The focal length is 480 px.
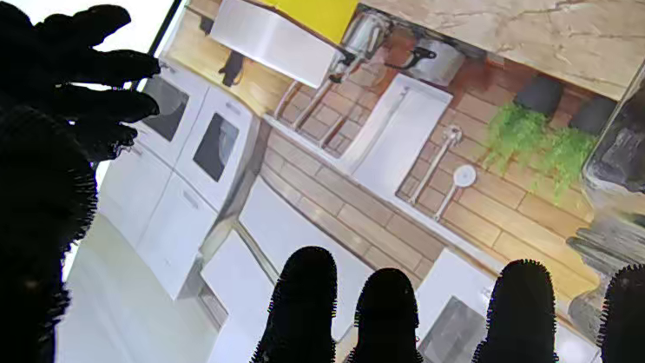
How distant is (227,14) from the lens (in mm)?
318

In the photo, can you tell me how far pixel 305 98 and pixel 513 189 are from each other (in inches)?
15.94

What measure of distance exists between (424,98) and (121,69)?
0.462 metres

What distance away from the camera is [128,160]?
122.1 cm

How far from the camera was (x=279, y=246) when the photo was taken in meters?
0.809

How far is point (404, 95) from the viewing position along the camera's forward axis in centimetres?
70.8

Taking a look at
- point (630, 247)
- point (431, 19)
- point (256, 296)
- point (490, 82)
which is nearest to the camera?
point (630, 247)

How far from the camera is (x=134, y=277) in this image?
42.74 inches

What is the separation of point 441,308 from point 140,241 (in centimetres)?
76.4

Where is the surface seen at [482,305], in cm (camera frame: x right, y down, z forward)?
(19.4, 15.0, 55.1)

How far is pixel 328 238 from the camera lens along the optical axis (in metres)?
0.726

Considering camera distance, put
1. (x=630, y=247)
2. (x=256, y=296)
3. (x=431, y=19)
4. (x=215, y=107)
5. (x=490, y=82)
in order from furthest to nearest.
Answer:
(x=215, y=107) > (x=256, y=296) > (x=490, y=82) > (x=431, y=19) > (x=630, y=247)

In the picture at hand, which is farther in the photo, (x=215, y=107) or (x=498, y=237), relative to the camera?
(x=215, y=107)

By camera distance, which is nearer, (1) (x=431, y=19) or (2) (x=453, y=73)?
(1) (x=431, y=19)

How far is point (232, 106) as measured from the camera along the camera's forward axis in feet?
3.282

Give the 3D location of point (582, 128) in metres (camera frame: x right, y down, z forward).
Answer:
(0.315, -0.064, 0.538)

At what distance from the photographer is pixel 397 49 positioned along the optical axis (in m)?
0.745

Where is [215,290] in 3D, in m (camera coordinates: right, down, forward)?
(-0.194, 0.203, 0.913)

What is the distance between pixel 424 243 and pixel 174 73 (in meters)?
0.795

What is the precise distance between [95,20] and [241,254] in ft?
2.036

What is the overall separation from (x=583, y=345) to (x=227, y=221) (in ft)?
2.131

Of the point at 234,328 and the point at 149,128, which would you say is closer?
the point at 234,328

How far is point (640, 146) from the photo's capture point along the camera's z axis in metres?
0.175
